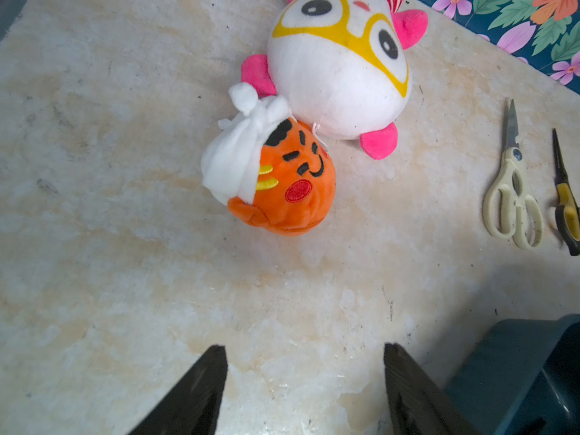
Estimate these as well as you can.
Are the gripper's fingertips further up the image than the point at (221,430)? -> Yes
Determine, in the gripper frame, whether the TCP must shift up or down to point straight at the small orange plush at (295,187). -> Up
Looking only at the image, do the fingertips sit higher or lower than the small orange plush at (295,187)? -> Lower
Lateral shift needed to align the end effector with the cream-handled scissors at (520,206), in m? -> Right by 0.253 m
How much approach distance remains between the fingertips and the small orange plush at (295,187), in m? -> 0.087 m
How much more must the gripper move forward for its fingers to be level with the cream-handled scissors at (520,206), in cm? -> 20.3 cm
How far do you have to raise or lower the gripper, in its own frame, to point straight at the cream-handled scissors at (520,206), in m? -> Down by 0.030 m
